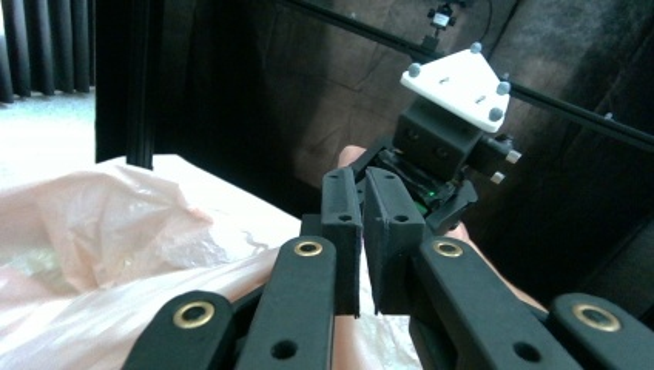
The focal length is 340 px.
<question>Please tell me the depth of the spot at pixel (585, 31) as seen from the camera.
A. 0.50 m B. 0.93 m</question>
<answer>B.</answer>
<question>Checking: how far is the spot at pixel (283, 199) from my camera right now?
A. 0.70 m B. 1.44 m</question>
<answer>B.</answer>
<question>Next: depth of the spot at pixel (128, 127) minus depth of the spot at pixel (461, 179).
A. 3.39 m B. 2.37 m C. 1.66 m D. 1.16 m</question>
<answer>D.</answer>
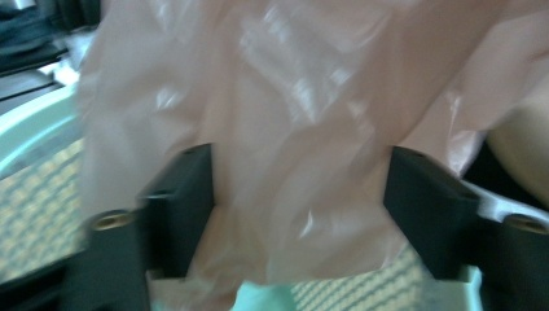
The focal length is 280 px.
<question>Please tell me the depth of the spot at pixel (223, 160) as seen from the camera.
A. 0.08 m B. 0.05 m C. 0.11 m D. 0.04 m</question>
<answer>C.</answer>
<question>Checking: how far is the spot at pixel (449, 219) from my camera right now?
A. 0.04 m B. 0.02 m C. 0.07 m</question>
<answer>C.</answer>
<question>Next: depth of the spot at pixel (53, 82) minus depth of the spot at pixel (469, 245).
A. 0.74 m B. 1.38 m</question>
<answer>B.</answer>
